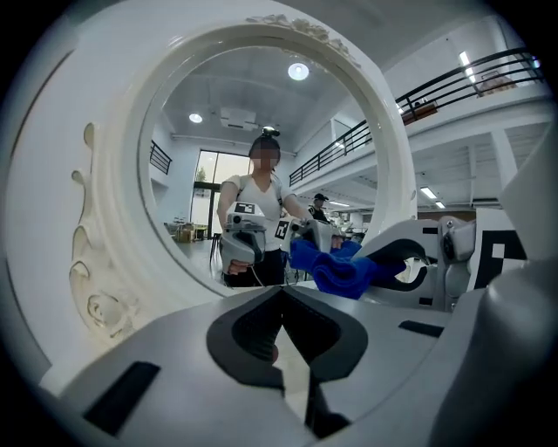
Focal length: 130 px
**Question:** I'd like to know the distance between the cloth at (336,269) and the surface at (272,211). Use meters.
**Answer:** 0.62 metres.

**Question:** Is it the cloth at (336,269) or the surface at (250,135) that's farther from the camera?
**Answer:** The surface at (250,135).

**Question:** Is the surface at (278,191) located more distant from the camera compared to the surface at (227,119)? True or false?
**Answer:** False.

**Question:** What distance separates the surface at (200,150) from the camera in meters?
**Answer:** 5.23 metres.

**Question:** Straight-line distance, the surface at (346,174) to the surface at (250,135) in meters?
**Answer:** 4.57 metres.

